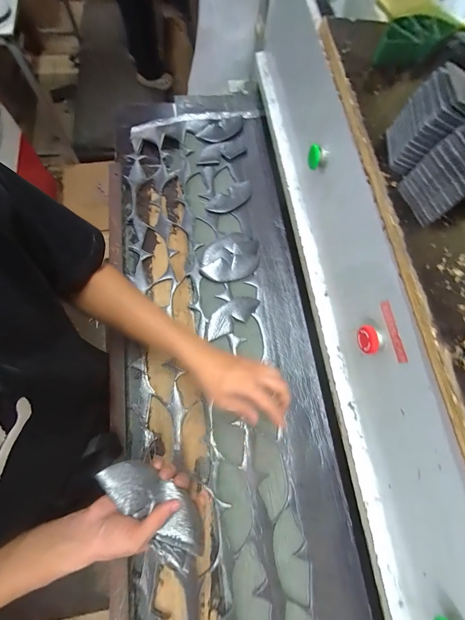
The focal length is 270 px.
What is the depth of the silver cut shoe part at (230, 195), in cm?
69.9
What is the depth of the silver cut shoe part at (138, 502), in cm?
34.5
